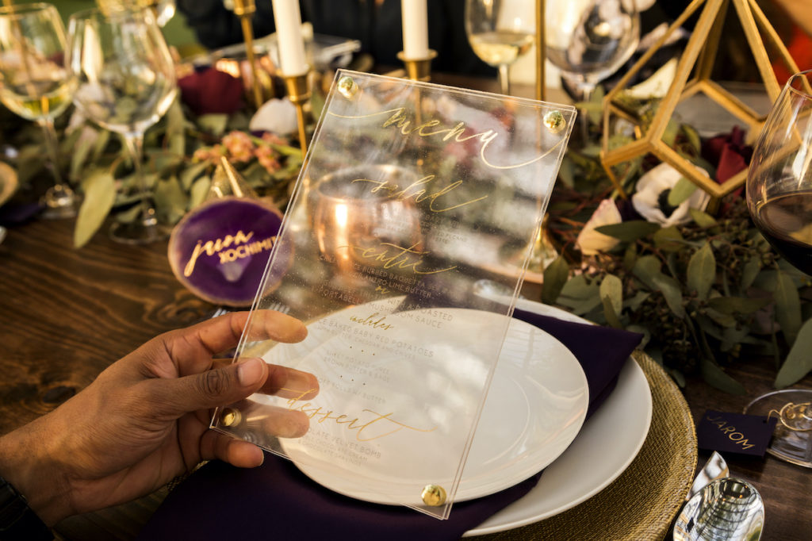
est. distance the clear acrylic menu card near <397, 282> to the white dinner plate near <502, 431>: 10.9cm
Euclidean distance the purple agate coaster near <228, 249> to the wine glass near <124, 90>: 23.1cm
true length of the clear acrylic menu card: 24.6cm
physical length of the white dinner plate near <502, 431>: 17.4cm
